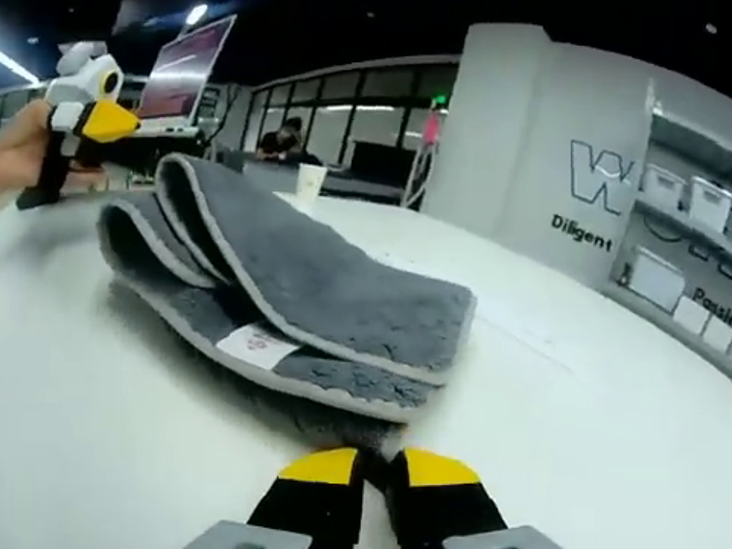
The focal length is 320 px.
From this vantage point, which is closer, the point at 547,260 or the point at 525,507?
the point at 525,507

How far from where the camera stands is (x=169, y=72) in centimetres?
52.6

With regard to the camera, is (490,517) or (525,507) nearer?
(490,517)

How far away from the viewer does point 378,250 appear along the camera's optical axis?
1.488 ft

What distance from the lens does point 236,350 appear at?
129 mm

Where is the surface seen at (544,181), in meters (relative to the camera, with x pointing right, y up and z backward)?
(1.400, 0.766, -2.213)

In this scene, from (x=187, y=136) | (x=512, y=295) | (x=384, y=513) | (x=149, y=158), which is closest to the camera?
(x=384, y=513)

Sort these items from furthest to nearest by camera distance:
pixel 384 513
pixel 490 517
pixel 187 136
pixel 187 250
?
pixel 187 136
pixel 187 250
pixel 384 513
pixel 490 517

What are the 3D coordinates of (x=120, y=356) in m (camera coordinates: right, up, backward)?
(-0.128, -0.039, -0.128)

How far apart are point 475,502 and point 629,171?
267.3 centimetres

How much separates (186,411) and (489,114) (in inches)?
111.96

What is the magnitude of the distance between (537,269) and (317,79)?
515.5cm

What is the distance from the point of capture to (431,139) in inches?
99.81

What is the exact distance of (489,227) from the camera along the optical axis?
2479 millimetres

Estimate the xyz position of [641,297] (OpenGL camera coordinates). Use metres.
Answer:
(1.718, -0.093, -1.469)

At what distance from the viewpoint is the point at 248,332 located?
146mm

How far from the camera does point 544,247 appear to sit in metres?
2.277

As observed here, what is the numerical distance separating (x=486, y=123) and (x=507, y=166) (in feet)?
1.363

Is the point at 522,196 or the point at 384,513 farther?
the point at 522,196

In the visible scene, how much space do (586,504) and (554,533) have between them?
0.033 metres

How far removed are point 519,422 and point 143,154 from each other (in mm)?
398

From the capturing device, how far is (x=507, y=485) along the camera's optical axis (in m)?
0.113

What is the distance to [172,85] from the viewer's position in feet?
1.686
